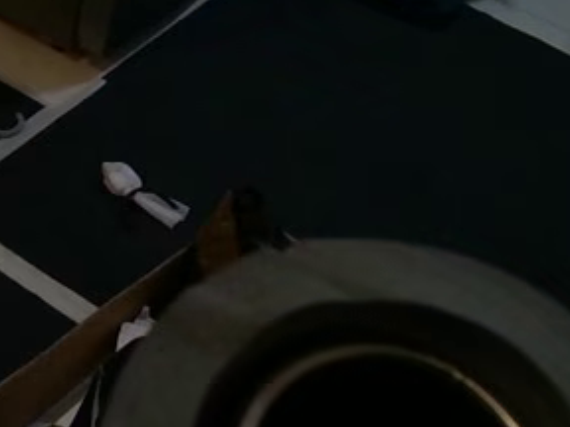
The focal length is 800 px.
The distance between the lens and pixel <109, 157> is 1021 millimeters.
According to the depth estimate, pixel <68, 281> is 861 millimeters from the camera.
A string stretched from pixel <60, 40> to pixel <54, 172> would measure 254 millimeters.
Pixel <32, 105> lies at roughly 1040 millimeters from the camera.
